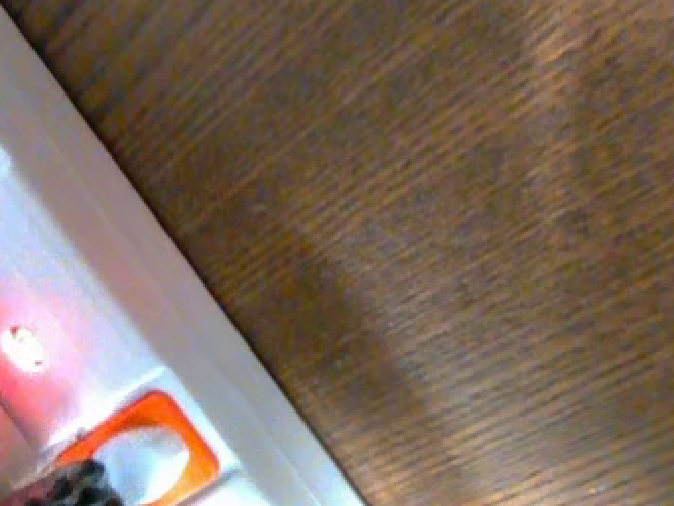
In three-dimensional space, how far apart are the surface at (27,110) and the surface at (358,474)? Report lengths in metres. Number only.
0.077
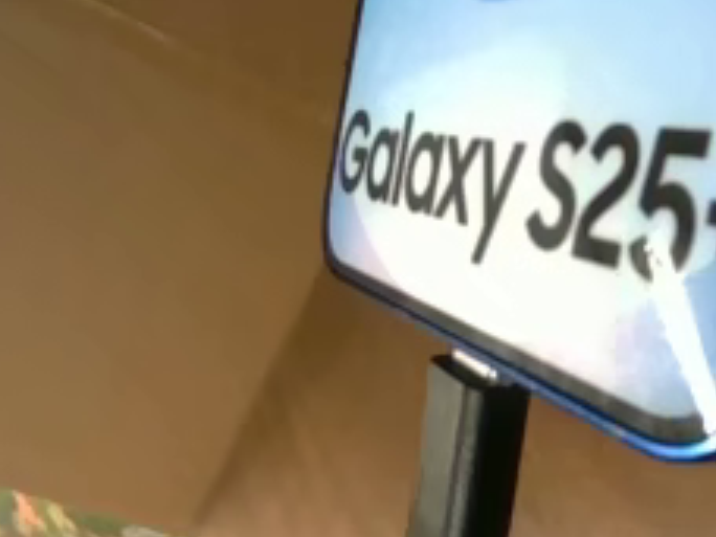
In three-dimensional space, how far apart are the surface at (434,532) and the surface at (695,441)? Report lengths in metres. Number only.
0.042
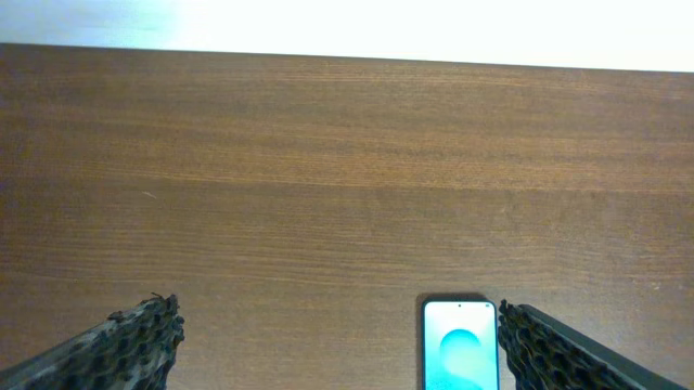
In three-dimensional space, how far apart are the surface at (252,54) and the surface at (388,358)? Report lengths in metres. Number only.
0.359
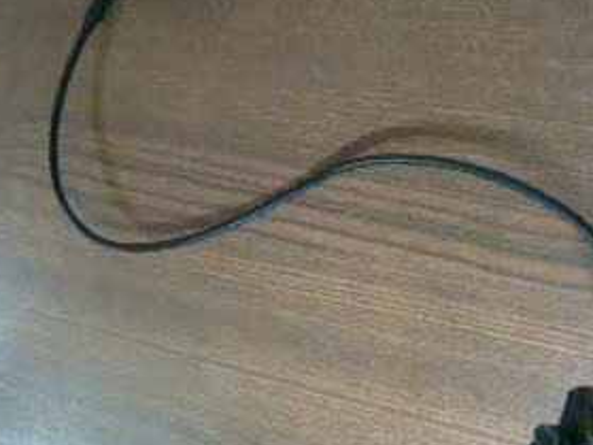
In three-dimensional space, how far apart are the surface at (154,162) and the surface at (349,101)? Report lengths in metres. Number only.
0.109
